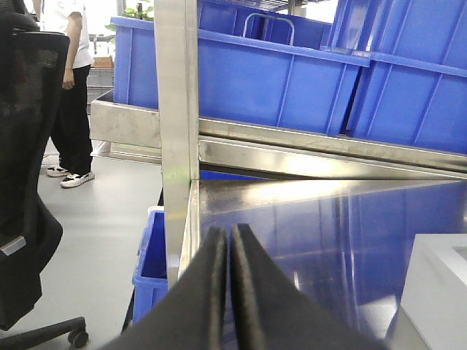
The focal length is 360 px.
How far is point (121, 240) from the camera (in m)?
1.836
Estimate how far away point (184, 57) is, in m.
0.566
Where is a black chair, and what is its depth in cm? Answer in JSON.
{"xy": [29, 183], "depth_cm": 87.3}
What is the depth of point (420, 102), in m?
0.703
